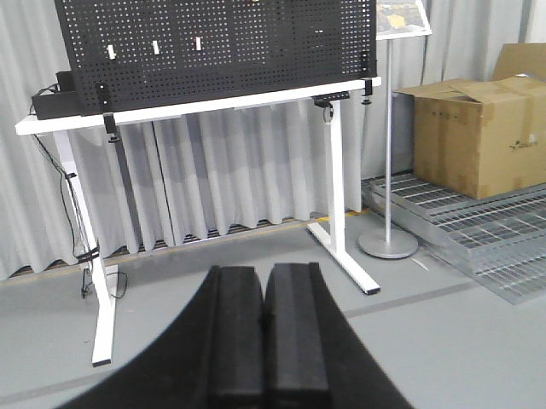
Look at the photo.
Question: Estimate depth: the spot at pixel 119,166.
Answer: 198.9 cm.

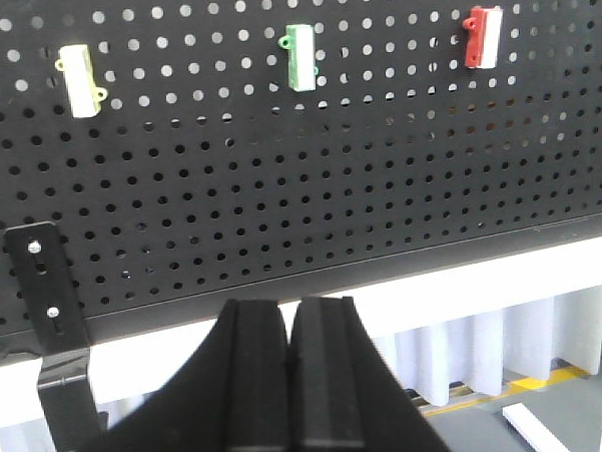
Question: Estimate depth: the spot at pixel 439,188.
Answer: 36.4 cm.

